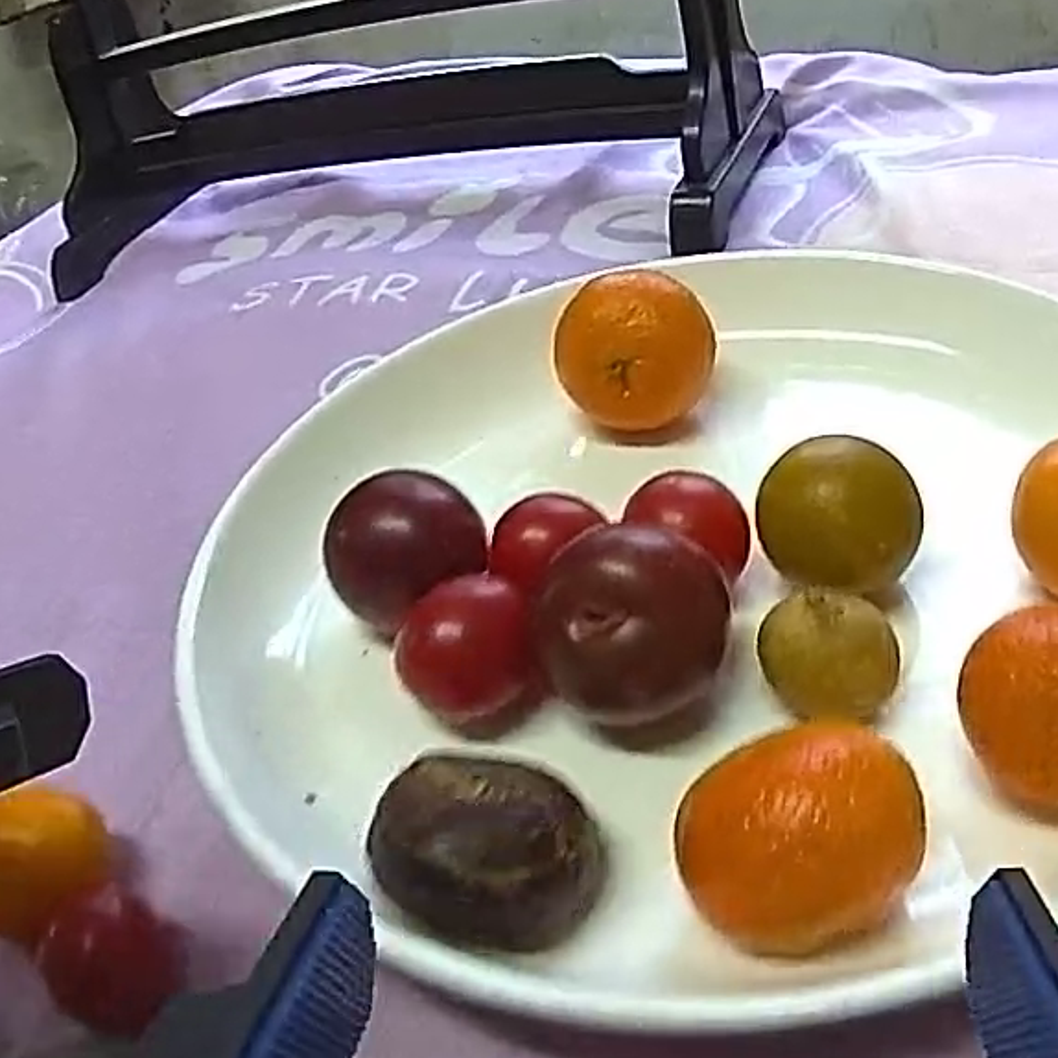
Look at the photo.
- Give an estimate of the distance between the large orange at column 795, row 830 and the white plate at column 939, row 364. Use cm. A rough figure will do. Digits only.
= 19
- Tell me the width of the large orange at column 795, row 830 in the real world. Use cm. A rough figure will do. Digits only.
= 4
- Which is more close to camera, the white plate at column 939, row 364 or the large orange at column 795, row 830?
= large orange
